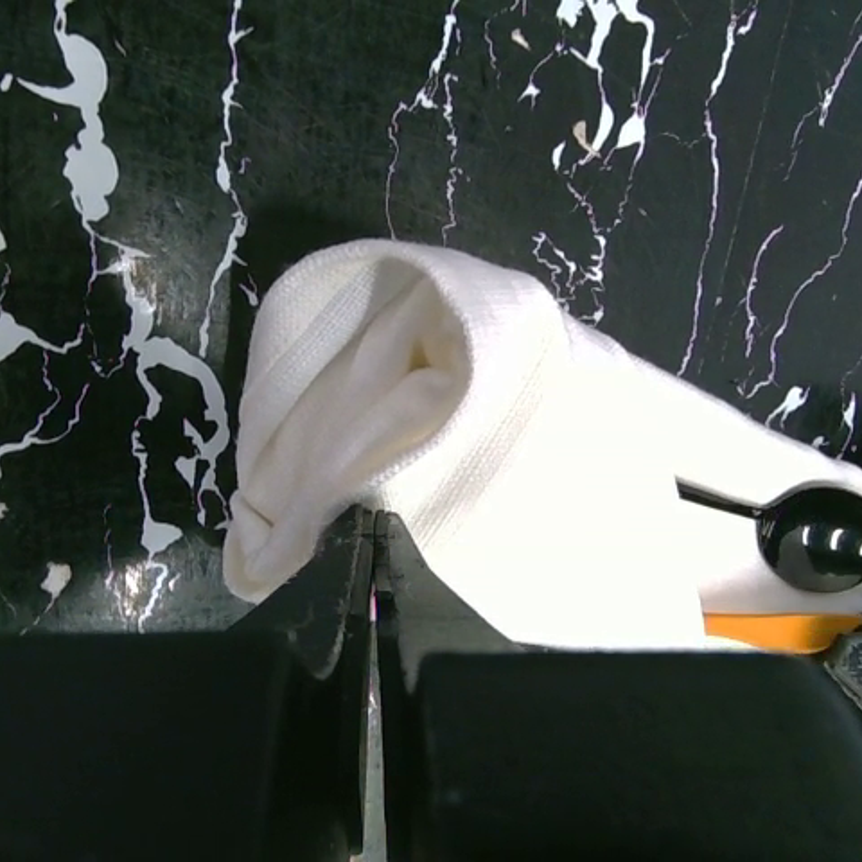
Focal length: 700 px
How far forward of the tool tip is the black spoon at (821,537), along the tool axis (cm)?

4.6 centimeters.

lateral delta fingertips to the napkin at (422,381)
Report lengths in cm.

Right 0.8 centimeters.

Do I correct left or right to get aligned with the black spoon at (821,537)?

Right.

